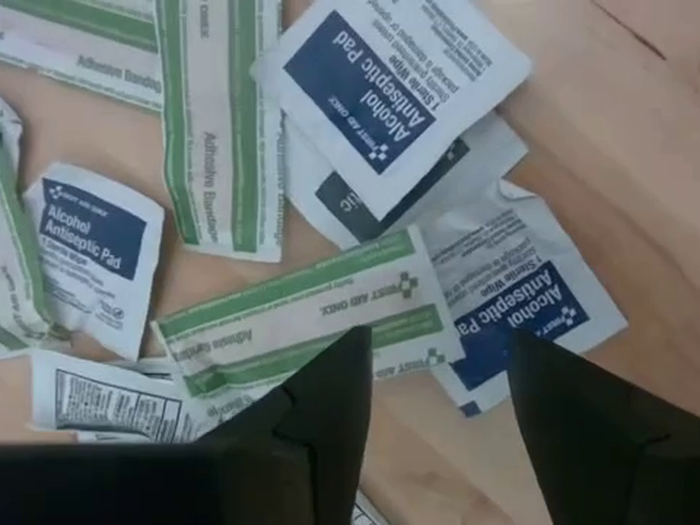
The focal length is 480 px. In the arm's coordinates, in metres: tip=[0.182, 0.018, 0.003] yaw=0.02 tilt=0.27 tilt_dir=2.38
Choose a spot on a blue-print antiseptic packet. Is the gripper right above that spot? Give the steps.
Blue-print antiseptic packet: at (519, 299)
Where the gripper would land: (450, 330)
Error right in the picture: about 0.017 m
Error up in the picture: about 0.009 m
Picture right, in the arm's axes = (cos(yaw), sin(yaw)) = (cos(0.02), sin(0.02)) = (1.000, 0.020)
Picture up, in the arm's axes = (-sin(yaw), cos(yaw)) = (-0.020, 1.000)
Move = error right * picture right + error up * picture up = 0.017 * (1.000, 0.020) + 0.009 * (-0.020, 1.000) = (0.017, 0.009) m
Goal = tip + move = (0.182, 0.018) + (0.017, 0.009) = (0.199, 0.027) m
Distance to move = sqrt(0.017^2 + 0.009^2) = 0.019 m
Lined up (within 0.02 m)? 0.019 < 0.02, so yes
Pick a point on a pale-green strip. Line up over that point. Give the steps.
Pale-green strip: at (308, 314)
Where the gripper would land: (450, 330)
Error right in the picture: about -0.039 m
Error up in the picture: about 0.002 m
Picture right, in the arm's axes = (cos(yaw), sin(yaw)) = (cos(0.02), sin(0.02)) = (1.000, 0.020)
Picture up, in the arm's axes = (-sin(yaw), cos(yaw)) = (-0.020, 1.000)
Move = error right * picture right + error up * picture up = -0.039 * (1.000, 0.020) + 0.002 * (-0.020, 1.000) = (-0.039, 0.001) m
Goal = tip + move = (0.182, 0.018) + (-0.039, 0.001) = (0.143, 0.019) m
Distance to move = sqrt((-0.039)^2 + 0.001^2) = 0.039 m
Lined up before the move (within 0.02 m)? 0.039 >= 0.02, so no
